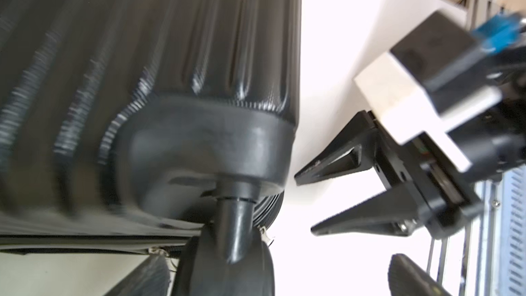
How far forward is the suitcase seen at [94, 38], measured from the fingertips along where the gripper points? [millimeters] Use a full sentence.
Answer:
Ignoring sideways offset, the suitcase seen at [94, 38] is ahead of the fingertips along the approach axis by 47 millimeters.
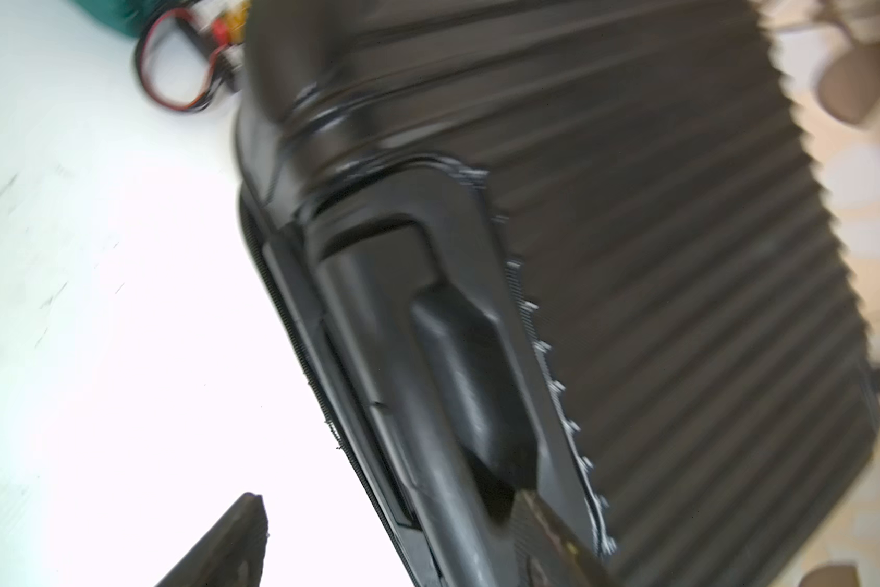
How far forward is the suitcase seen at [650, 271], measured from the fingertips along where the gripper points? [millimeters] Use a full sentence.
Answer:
Ignoring sideways offset, the suitcase seen at [650, 271] is ahead of the fingertips along the approach axis by 100 millimeters.
